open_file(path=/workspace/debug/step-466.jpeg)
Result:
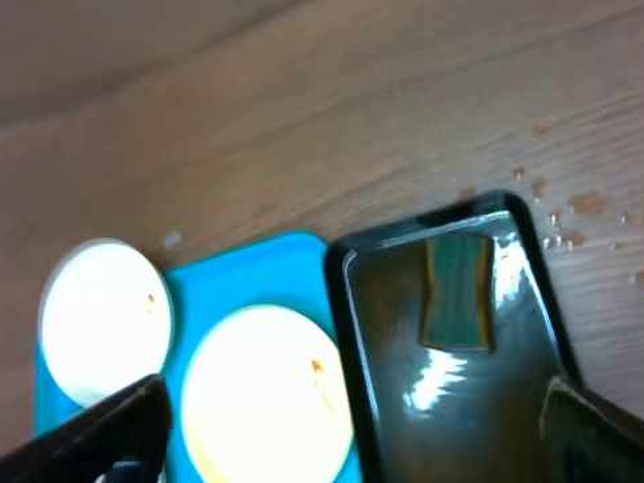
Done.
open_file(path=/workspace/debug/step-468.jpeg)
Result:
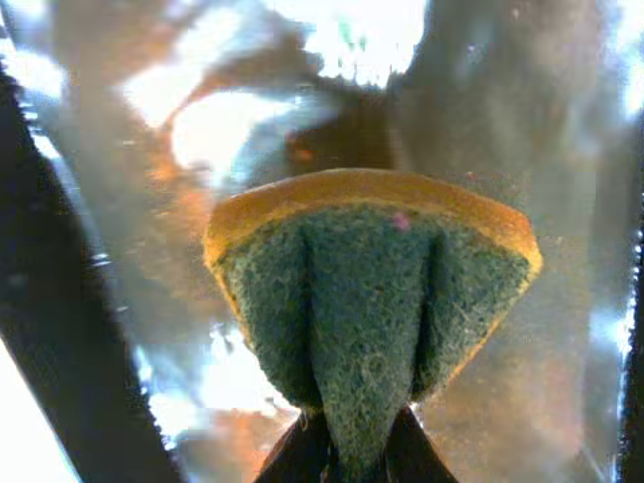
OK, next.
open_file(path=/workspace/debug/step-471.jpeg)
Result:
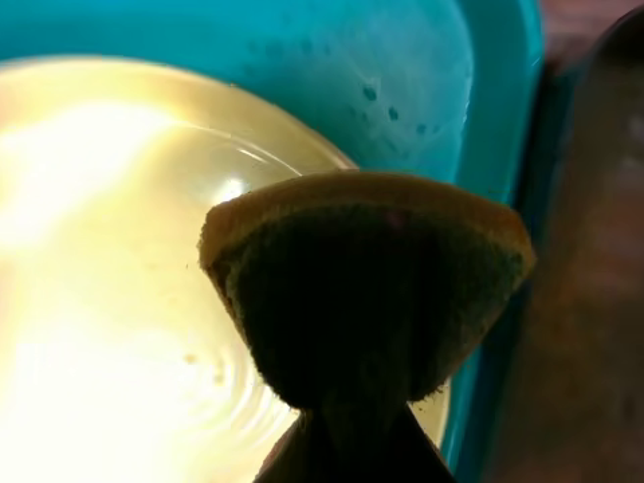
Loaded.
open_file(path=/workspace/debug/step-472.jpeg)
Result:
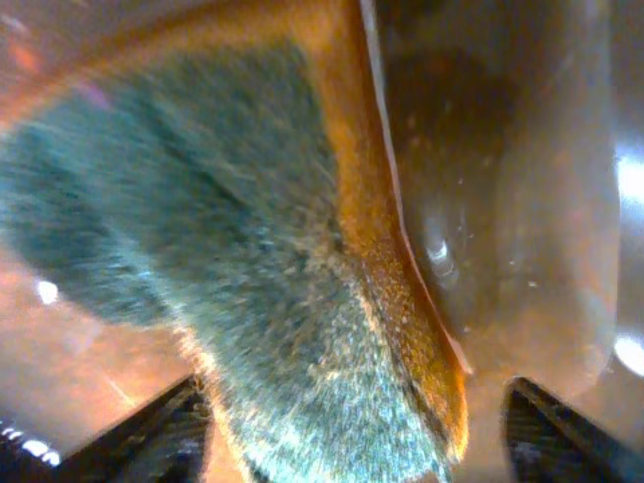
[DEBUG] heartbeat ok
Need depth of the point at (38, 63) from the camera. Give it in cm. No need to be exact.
7 centimetres.

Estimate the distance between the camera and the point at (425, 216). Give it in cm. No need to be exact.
8 centimetres.

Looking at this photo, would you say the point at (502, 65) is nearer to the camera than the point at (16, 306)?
Yes.

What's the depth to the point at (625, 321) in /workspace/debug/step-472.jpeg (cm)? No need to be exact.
10 centimetres.

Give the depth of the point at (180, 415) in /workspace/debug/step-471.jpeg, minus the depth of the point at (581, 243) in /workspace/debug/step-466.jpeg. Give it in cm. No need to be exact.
-19 centimetres.

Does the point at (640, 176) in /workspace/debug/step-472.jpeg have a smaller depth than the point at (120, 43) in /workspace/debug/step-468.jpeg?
Yes.

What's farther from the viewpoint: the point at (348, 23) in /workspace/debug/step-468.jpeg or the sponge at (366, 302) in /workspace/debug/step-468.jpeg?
The point at (348, 23) in /workspace/debug/step-468.jpeg.

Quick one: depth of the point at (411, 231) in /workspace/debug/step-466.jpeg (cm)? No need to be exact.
41 centimetres.

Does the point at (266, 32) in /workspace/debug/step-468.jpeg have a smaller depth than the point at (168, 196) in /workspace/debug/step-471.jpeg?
Yes.

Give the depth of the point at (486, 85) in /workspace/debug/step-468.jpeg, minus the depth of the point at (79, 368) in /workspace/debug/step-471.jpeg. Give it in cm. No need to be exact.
-3 centimetres.

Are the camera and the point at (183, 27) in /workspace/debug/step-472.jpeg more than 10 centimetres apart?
No.

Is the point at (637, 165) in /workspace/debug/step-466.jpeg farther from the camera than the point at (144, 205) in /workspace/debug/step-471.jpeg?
Yes.

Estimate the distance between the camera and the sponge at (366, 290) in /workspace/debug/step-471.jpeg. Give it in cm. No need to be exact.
7 centimetres.

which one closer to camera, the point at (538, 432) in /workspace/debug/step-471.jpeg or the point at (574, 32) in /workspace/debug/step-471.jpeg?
The point at (574, 32) in /workspace/debug/step-471.jpeg.

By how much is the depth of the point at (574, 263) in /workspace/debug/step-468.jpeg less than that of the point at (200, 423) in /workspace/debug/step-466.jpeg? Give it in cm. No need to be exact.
32 centimetres.

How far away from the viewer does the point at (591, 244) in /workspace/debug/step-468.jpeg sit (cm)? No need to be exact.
13 centimetres.

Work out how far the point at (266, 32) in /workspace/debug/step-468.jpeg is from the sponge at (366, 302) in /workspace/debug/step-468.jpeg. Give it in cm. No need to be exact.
8 centimetres.

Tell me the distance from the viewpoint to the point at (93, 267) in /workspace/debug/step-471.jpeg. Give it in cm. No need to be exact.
14 centimetres.

